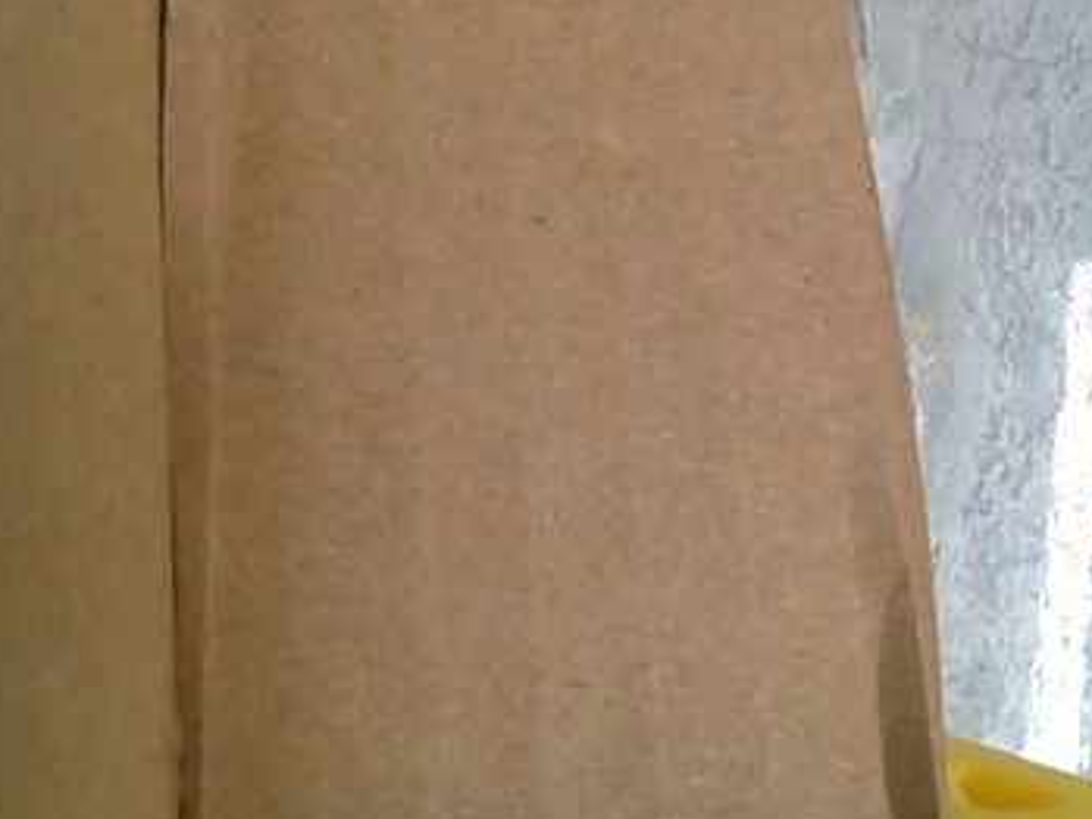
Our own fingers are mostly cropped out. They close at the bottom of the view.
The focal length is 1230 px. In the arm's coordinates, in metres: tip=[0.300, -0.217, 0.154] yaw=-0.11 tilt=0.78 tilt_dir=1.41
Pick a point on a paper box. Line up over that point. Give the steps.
Paper box: pixel (467, 367)
Where the gripper would land: (561, 801)
Gap right in the picture ≈ -0.007 m
Gap up in the picture ≈ 0.026 m
Picture right, in the arm's axes = (cos(yaw), sin(yaw)) = (cos(-0.11), sin(-0.11)) = (0.994, -0.110)
Picture up, in the arm's axes = (-sin(yaw), cos(yaw)) = (0.110, 0.994)
Move = gap right * picture right + gap up * picture up = -0.007 * (0.994, -0.110) + 0.026 * (0.110, 0.994) = (-0.004, 0.027) m
New position = tip + move = (0.300, -0.217) + (-0.004, 0.027) = (0.296, -0.190) m
Length of the move = sqrt((-0.004)^2 + 0.027^2) = 0.027 m
Lined up before the move (within 0.02 m)? 0.027 >= 0.02, so no
